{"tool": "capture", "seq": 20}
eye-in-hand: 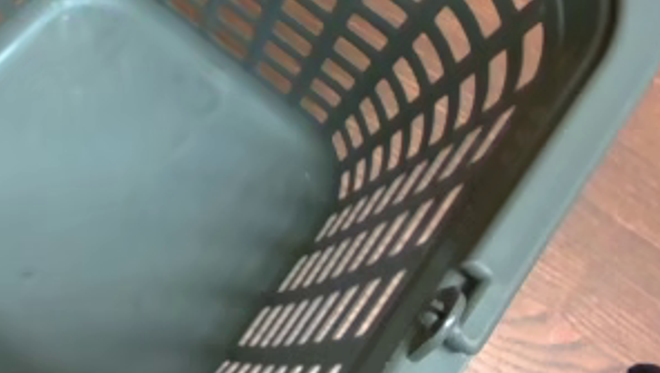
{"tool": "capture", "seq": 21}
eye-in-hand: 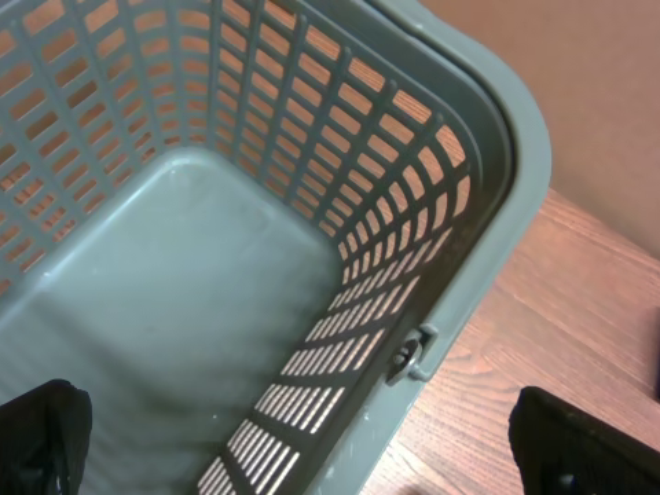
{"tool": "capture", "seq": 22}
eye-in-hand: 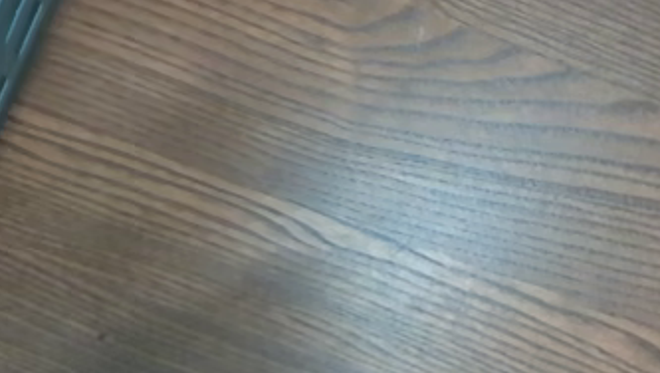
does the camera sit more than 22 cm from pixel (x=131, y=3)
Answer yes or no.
Yes
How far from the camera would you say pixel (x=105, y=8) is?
33.7 cm
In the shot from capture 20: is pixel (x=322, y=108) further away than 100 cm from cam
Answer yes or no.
No
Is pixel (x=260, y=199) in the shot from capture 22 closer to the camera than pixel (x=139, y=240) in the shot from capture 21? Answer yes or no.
Yes
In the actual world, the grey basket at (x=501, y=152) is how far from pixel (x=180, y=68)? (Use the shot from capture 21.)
27.9 cm
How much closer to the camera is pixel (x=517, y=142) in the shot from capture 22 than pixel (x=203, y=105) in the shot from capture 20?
10.4 cm
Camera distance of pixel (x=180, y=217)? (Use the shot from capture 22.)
33.2 cm
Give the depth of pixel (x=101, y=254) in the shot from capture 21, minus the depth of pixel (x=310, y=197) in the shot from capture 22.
7.7 cm
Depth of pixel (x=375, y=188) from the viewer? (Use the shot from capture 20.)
37.9 cm
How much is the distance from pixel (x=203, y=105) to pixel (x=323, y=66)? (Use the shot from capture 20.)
8.1 cm
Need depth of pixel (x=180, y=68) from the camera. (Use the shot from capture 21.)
37.5 cm
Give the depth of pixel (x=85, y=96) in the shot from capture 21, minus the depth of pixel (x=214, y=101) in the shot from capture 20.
-12.3 cm
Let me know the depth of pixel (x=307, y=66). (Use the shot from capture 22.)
34.5 cm
